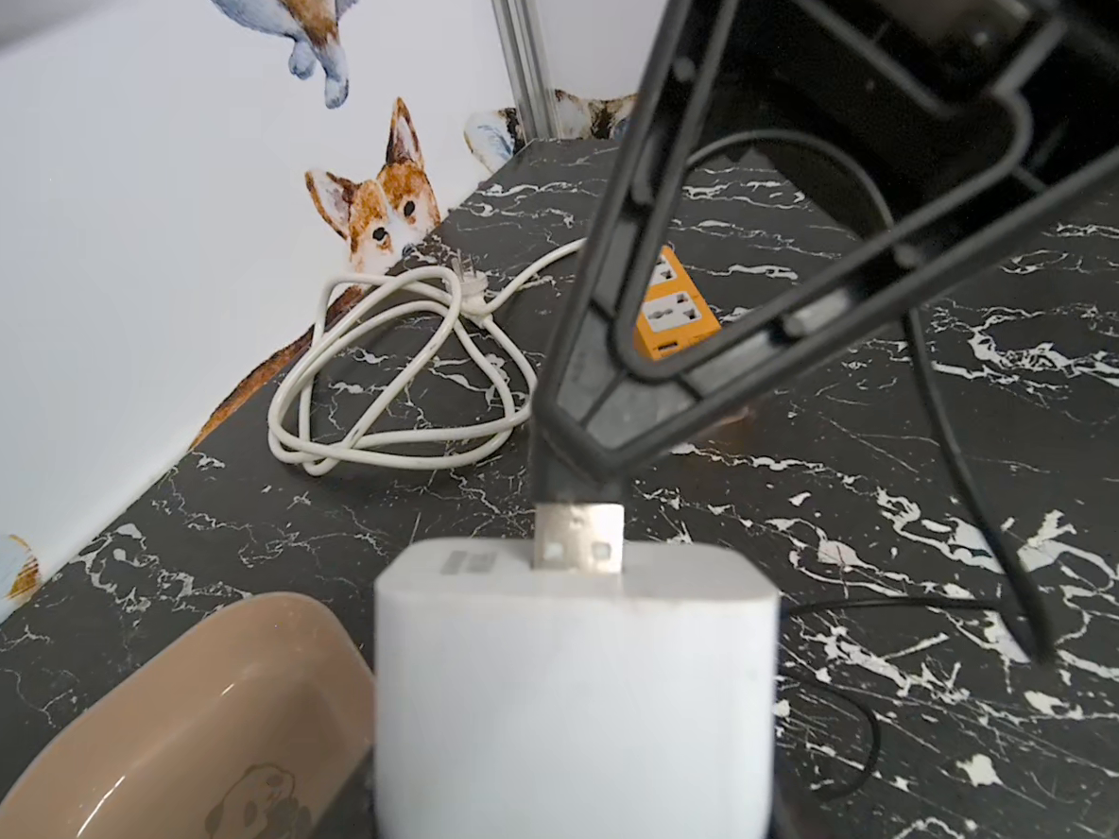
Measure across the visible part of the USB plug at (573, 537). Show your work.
Real span ≈ 1.1 cm
Opposite edges: (534, 536), (623, 540)
Span in pixels = √((623 - 534)² + (540 - 536)²) = 89 px
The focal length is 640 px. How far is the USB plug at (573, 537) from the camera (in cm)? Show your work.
Distance = focal length · real span / span in pixels = 640 · 1.1 / 89 = 7.9 cm
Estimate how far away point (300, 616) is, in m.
0.269
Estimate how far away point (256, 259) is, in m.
0.539
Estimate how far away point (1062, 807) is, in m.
0.230
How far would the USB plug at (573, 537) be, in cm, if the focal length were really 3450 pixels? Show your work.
Distance = focal length · real span / span in pixels = 3450 · 1.1 / 89 = 42.6 cm
